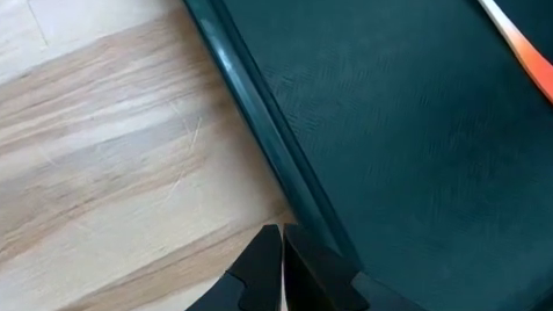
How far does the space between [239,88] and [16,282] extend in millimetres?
106

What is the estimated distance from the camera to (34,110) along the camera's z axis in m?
0.13

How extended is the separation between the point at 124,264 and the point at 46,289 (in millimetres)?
27

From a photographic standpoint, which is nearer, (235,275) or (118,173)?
(235,275)

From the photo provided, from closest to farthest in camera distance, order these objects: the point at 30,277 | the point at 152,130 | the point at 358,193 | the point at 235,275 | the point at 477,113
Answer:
the point at 235,275, the point at 30,277, the point at 152,130, the point at 358,193, the point at 477,113

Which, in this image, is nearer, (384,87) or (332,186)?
(332,186)

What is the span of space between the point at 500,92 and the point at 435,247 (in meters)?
0.09

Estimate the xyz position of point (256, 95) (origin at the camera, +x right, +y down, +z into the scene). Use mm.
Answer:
(-9, -24, 157)

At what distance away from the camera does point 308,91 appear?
0.561ft

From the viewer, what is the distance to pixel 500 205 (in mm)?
186

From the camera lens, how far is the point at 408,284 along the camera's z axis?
16.1 centimetres

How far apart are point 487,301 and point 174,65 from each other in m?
0.17

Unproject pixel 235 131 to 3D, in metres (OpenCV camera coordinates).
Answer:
(-0.017, -0.010, 0.154)

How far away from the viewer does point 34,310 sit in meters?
0.12

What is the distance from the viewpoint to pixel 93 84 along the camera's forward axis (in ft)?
0.46

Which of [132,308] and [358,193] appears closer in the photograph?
[132,308]

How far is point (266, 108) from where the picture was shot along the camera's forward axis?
157 mm

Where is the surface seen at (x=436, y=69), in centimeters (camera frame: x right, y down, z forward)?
(7.9, -4.3, 19.5)

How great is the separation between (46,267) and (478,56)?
22.0cm

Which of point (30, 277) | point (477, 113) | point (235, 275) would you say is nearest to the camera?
point (235, 275)

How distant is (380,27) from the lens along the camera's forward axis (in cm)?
19.2

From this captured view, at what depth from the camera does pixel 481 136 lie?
19.3 centimetres

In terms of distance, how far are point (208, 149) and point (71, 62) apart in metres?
0.06
